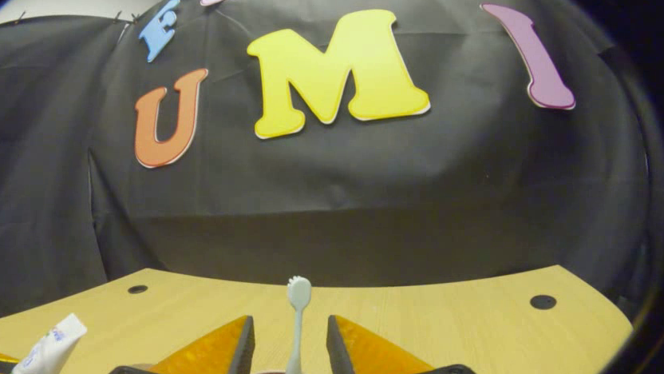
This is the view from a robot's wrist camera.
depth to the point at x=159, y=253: 567mm.
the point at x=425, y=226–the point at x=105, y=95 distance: 1180mm.
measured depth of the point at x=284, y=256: 485mm.
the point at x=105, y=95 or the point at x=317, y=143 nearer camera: The point at x=317, y=143.
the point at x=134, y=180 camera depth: 594mm.
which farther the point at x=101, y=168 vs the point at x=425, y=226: The point at x=101, y=168.
